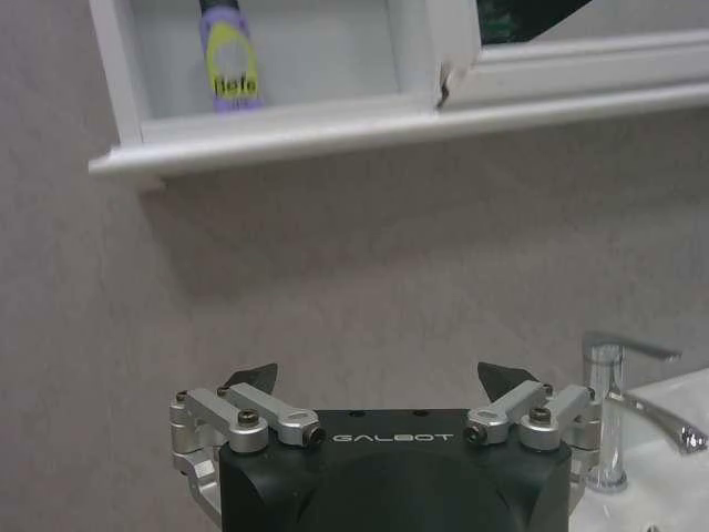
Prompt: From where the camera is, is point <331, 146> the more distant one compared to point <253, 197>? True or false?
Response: False

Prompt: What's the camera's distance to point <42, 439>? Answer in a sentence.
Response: I'd say 43.8 centimeters.

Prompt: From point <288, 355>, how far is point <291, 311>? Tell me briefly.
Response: Roughly 4.9 centimeters.

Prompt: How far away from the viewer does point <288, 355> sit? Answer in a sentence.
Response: That's 48.8 centimeters.

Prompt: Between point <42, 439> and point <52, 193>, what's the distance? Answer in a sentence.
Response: It's about 24.9 centimeters.

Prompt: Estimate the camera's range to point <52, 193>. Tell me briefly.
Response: Around 42.0 centimeters.

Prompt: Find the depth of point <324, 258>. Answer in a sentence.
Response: The camera is 48.7 centimeters from point <324, 258>.

